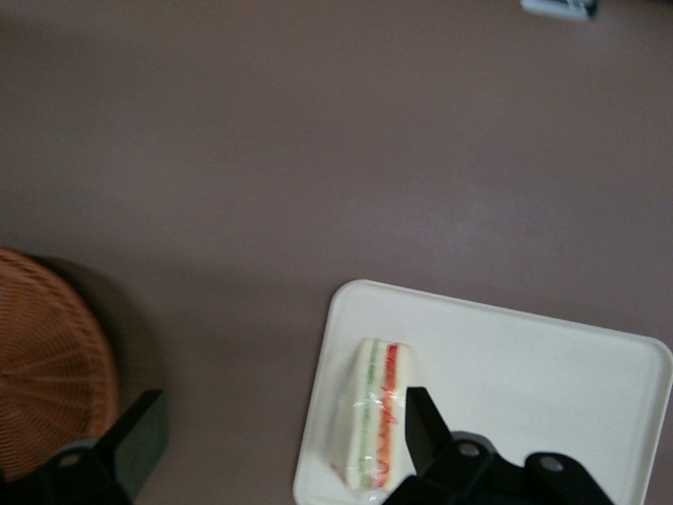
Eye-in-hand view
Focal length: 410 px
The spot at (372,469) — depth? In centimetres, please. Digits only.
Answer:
36.6
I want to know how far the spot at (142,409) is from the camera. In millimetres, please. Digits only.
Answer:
126
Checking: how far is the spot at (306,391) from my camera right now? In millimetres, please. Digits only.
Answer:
437
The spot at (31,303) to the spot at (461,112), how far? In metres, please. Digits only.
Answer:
0.492
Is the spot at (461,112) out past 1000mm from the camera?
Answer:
No.
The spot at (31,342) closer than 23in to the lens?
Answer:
Yes.
